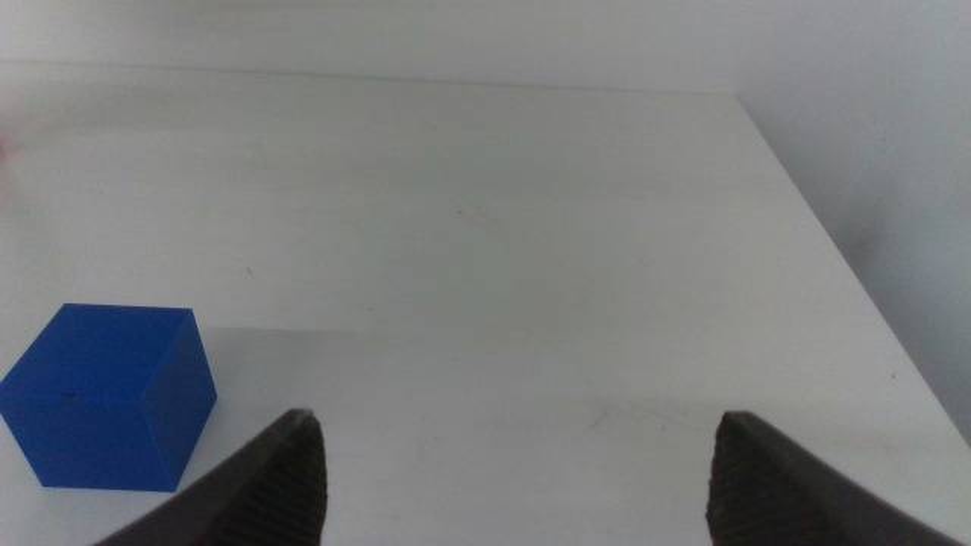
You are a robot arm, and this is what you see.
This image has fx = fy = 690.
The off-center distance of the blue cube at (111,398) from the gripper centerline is 14 centimetres to the left.
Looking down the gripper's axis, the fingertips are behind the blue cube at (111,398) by 11 centimetres.
